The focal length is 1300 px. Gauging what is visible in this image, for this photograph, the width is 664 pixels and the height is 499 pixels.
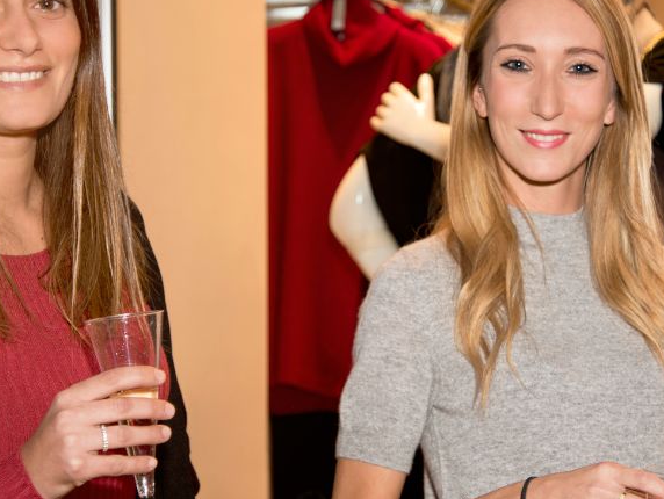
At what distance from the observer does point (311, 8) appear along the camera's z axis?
352 cm

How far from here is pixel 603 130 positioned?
74.6 inches

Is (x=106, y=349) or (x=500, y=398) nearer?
(x=106, y=349)

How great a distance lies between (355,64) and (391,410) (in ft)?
6.38

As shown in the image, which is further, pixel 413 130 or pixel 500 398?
pixel 413 130

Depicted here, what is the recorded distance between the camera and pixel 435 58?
3.44 meters

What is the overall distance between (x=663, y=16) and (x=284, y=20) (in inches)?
47.1

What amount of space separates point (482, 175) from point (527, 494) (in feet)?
1.61

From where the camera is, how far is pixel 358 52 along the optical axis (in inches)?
134

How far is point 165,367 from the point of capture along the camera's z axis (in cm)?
156

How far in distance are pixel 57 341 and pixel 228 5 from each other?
1.51m

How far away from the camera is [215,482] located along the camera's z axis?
2927mm

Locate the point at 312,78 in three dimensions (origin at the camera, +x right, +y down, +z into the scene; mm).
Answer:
(-51, -458, 3480)

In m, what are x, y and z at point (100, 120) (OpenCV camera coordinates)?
(-0.31, -0.17, 1.74)

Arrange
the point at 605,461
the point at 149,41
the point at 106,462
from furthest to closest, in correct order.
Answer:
the point at 149,41 → the point at 605,461 → the point at 106,462

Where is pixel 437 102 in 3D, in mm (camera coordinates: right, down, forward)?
(235, -329, 2912)

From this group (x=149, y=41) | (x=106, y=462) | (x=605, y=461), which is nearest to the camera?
(x=106, y=462)

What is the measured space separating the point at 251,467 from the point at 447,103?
3.22ft

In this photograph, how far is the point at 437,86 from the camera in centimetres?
294

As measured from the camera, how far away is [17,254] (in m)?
1.63

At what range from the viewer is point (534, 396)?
5.45ft

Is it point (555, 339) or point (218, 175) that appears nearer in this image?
point (555, 339)

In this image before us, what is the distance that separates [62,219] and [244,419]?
1.45m
